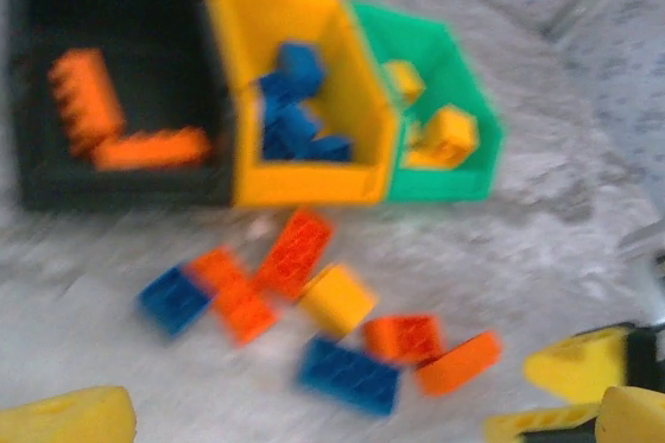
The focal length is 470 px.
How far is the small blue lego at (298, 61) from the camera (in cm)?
39.0
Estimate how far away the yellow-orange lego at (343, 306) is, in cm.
30.6
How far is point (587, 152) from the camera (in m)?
0.645
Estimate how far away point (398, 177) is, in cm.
37.3
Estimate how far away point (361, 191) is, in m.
0.361
